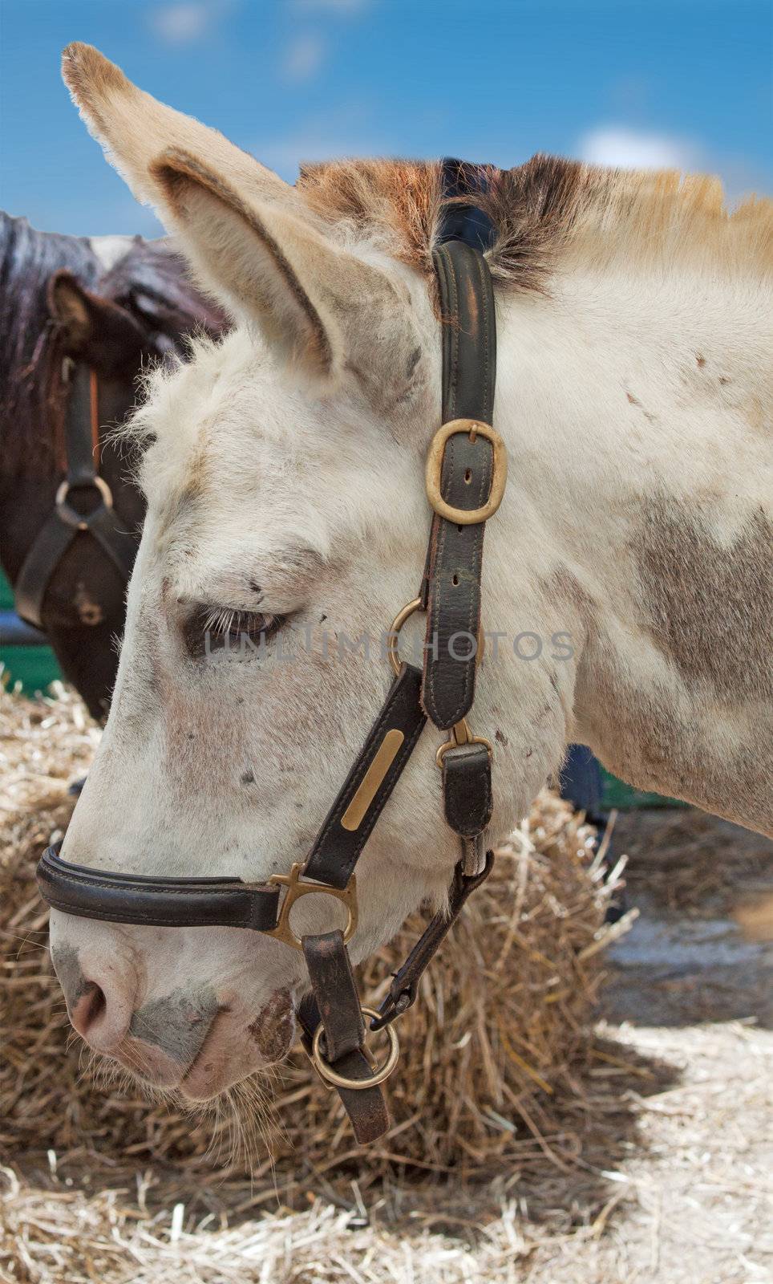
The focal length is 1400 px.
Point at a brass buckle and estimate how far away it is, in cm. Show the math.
Location: (438, 465)
Edges: (463, 526), (467, 419)
Size in pixels = sqrt((467 - 463)^2 + (526 - 419)^2) = 107 px
True size: about 5.5 cm
Distance from the camera = focal length * true size / size in pixels = 1400 * 5.5 / 107 = 72.0 cm
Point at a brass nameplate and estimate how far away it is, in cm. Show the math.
Location: (373, 780)
Edges: (347, 828), (398, 731)
Size in pixels = sqrt((398 - 347)^2 + (828 - 731)^2) = 110 px
True size: about 5.7 cm
Distance from the camera = focal length * true size / size in pixels = 1400 * 5.7 / 110 = 72.5 cm
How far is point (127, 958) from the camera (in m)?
0.758
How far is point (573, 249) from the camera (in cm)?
78.6
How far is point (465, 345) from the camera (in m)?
0.731
